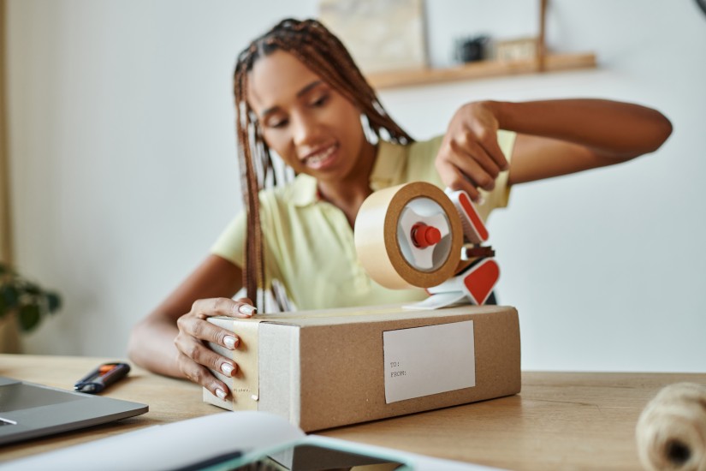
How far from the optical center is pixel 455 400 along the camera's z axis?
68 centimetres

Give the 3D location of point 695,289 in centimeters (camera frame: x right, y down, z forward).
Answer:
(110, 17, 200)

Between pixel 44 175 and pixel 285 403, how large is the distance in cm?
273

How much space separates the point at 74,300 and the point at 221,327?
2.43 metres

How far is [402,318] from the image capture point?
0.64 metres

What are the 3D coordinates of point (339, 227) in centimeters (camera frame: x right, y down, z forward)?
(-3, -2, 132)

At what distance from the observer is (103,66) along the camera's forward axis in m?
2.81

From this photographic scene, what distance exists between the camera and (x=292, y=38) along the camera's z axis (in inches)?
46.4

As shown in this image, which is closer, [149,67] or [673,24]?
[673,24]

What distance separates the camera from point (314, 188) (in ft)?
4.47

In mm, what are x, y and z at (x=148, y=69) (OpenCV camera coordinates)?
(-896, -725, 2723)

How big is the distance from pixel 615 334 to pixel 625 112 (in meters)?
1.24

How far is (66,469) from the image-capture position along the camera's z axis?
0.44 metres

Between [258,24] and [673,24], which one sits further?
[258,24]

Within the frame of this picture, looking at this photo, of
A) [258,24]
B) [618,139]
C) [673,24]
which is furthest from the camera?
[258,24]

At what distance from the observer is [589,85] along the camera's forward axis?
6.86ft

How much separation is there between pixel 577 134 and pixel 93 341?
7.97 ft

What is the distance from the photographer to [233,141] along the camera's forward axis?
2596 millimetres

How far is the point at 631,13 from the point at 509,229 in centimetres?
81

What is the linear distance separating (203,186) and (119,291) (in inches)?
24.5

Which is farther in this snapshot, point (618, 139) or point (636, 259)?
point (636, 259)

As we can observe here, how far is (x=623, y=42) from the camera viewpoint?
2.06m

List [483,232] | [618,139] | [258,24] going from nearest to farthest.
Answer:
[483,232]
[618,139]
[258,24]
